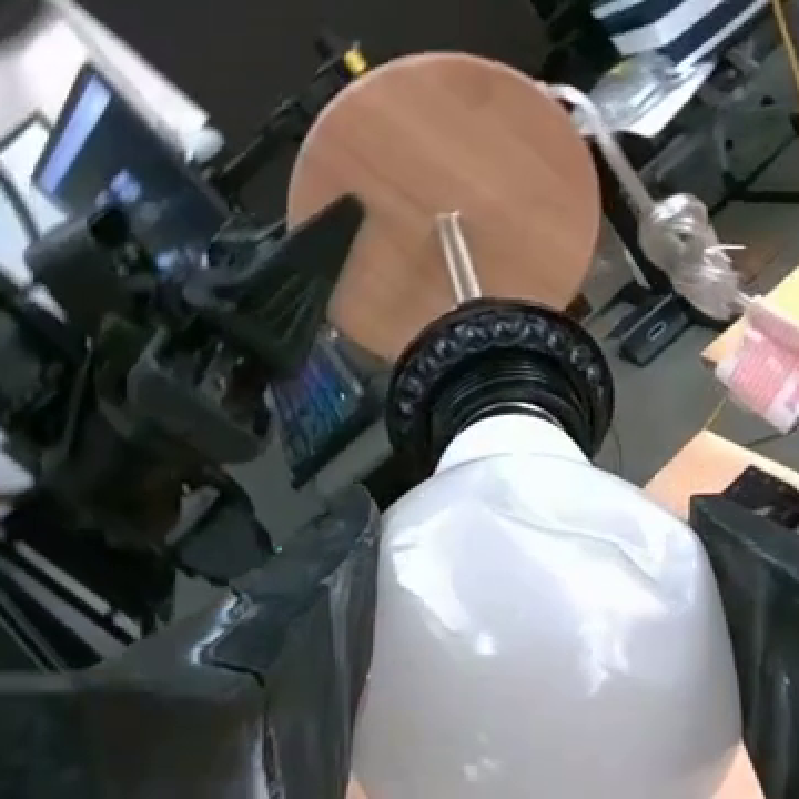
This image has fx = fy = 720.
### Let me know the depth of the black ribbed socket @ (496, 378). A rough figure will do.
approx. 15 centimetres

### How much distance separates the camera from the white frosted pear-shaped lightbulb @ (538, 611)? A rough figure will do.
approx. 9 centimetres

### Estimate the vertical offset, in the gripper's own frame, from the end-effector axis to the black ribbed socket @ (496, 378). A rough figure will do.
up: 1 centimetre

